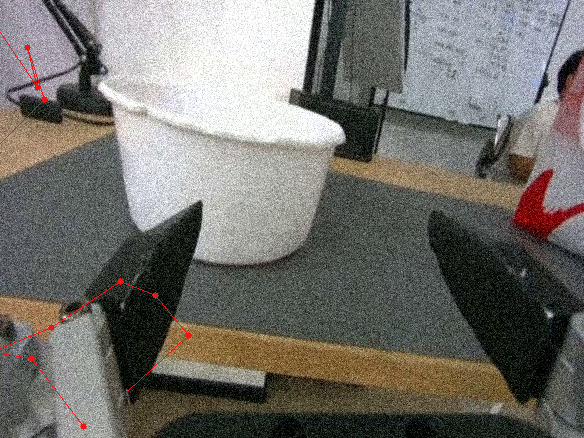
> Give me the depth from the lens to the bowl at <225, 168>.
The bowl at <225, 168> sits about 222 mm away.
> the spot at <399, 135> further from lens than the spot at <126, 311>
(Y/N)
Y
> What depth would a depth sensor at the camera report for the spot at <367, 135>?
It's roughly 706 mm from the lens.
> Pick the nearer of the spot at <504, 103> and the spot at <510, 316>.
The spot at <510, 316>, I think.
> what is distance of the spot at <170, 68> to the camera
Roughly 774 mm.
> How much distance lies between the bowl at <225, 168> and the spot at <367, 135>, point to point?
approx 550 mm
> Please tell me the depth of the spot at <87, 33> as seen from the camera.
I'd say 597 mm.
